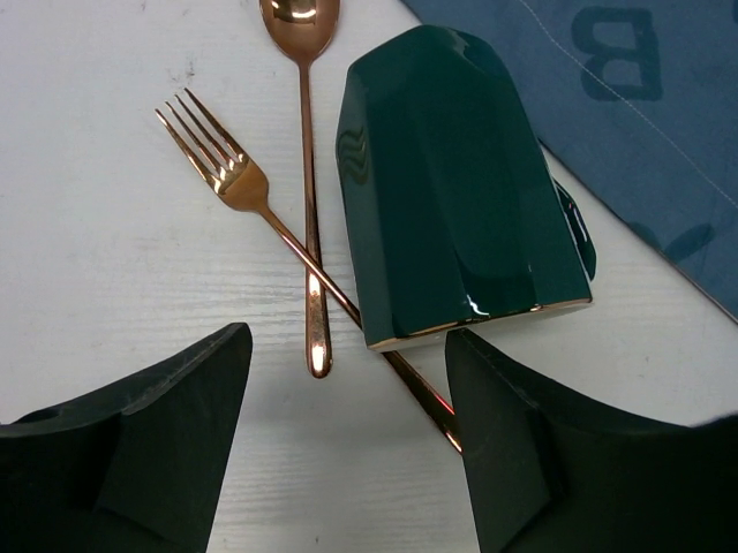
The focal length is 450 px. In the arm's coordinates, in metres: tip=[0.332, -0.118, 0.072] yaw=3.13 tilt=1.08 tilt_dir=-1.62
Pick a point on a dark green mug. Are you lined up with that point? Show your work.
Dark green mug: pixel (461, 184)
Where the gripper would land if lowered straight down: (343, 345)
Offset right in the picture: about 0.034 m
Offset up in the picture: about 0.045 m
Picture right, in the arm's axes = (cos(yaw), sin(yaw)) = (cos(3.13), sin(3.13)) = (-1.000, 0.012)
Picture up, in the arm's axes = (-sin(yaw), cos(yaw)) = (-0.012, -1.000)
Move = offset right * picture right + offset up * picture up = 0.034 * (-1.000, 0.012) + 0.045 * (-0.012, -1.000) = (-0.035, -0.045) m
Goal = tip + move = (0.332, -0.118) + (-0.035, -0.045) = (0.297, -0.163) m
Distance to move = sqrt((-0.035)^2 + (-0.045)^2) = 0.057 m
Lined up (within 0.02 m)? 0.057 >= 0.02, so no
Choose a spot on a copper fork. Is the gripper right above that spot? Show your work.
Copper fork: pixel (231, 184)
Where the gripper would land if lowered straight down: (343, 345)
Offset right in the picture: about -0.054 m
Offset up in the picture: about 0.074 m
Picture right, in the arm's axes = (cos(yaw), sin(yaw)) = (cos(3.13), sin(3.13)) = (-1.000, 0.012)
Picture up, in the arm's axes = (-sin(yaw), cos(yaw)) = (-0.012, -1.000)
Move = offset right * picture right + offset up * picture up = -0.054 * (-1.000, 0.012) + 0.074 * (-0.012, -1.000) = (0.053, -0.075) m
Goal = tip + move = (0.332, -0.118) + (0.053, -0.075) = (0.385, -0.193) m
Distance to move = sqrt(0.053^2 + (-0.075)^2) = 0.092 m
Lined up (within 0.02 m)? 0.092 >= 0.02, so no
